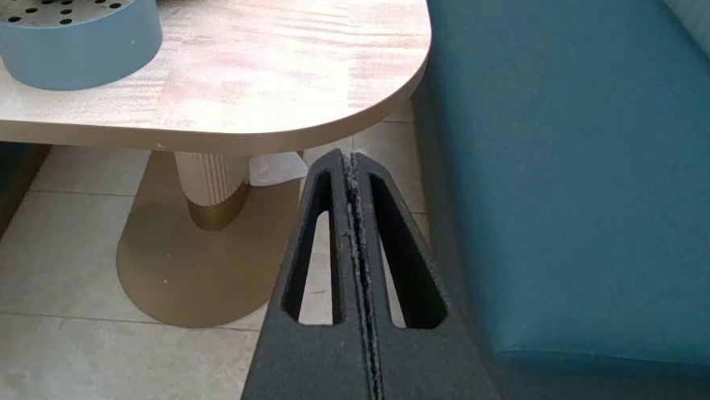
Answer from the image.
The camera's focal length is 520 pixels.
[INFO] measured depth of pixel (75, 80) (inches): 13.3
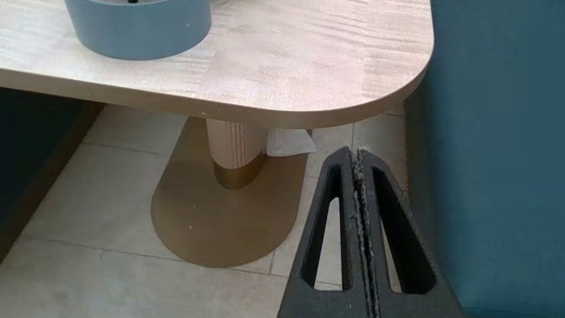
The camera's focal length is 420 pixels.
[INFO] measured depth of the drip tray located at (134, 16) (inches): 13.5
